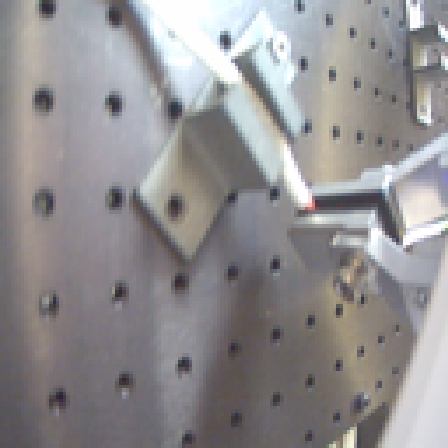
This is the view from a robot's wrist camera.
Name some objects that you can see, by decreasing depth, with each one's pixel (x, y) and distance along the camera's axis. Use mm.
1. metal angle bracket: [425, 71]; 254 mm
2. metal angle bracket: [229, 141]; 128 mm

